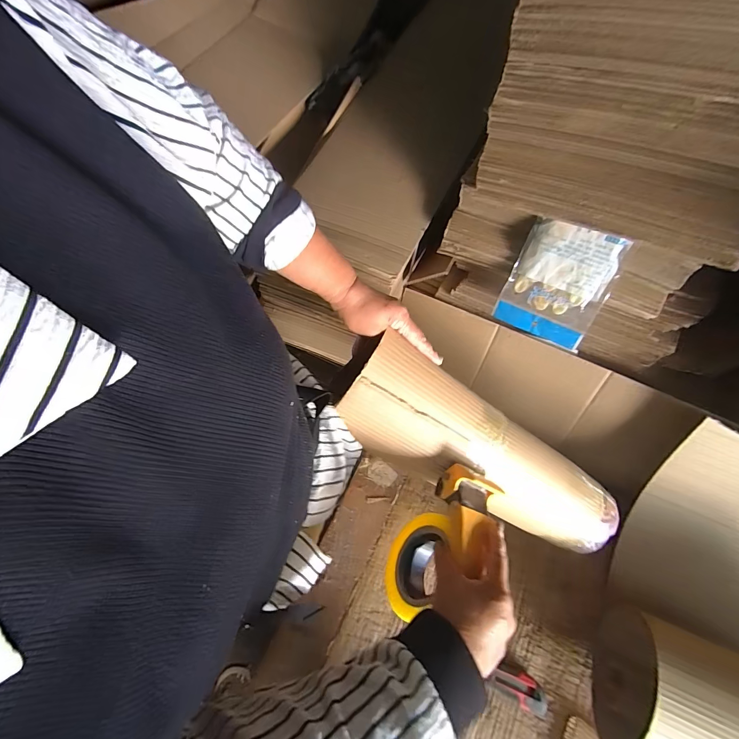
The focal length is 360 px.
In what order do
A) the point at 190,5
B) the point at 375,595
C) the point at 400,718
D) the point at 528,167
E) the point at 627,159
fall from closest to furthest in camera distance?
1. the point at 400,718
2. the point at 627,159
3. the point at 528,167
4. the point at 375,595
5. the point at 190,5

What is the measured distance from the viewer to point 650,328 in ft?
1.81

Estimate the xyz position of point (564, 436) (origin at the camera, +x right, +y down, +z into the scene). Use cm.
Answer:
(35.8, 12.3, 64.7)

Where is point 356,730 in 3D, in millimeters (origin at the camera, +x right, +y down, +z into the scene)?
(-8, 255, 249)

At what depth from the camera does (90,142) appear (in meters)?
0.15

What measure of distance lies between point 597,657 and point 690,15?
2.482ft

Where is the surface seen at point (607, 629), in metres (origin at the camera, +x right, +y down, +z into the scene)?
(0.364, 0.397, 0.536)

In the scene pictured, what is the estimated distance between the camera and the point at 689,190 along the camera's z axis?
40.8cm

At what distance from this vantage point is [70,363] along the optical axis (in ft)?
0.43

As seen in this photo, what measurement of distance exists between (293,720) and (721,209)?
2.109 feet

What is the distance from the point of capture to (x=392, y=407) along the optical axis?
1.370 feet

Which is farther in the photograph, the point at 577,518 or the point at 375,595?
the point at 375,595

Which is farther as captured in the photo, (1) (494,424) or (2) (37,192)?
(1) (494,424)

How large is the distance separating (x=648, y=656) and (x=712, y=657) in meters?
0.09

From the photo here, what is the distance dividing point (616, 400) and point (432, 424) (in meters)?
0.38

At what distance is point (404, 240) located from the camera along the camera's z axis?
63.2 cm

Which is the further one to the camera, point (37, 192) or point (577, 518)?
point (577, 518)

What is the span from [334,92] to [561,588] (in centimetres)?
109.5

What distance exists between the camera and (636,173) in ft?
1.39

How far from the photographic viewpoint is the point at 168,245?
0.606ft

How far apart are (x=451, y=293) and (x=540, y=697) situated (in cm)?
64.4

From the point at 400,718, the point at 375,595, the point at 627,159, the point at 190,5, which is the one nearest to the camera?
the point at 400,718

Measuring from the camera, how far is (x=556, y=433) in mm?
652
